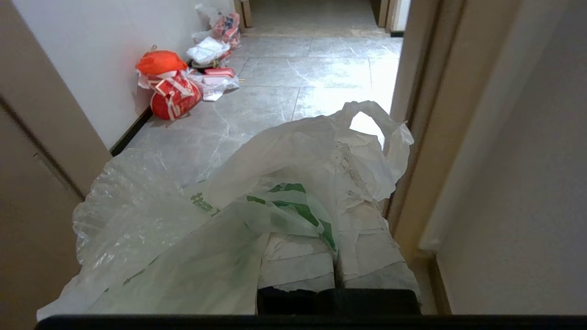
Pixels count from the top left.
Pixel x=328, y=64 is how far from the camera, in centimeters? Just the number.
190.1
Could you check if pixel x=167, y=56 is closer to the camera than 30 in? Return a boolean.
false
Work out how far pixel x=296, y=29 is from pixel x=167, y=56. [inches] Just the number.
51.8
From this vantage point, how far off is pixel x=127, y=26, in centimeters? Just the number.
132.8
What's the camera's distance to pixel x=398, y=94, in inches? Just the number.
27.4
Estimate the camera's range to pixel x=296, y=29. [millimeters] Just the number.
2398
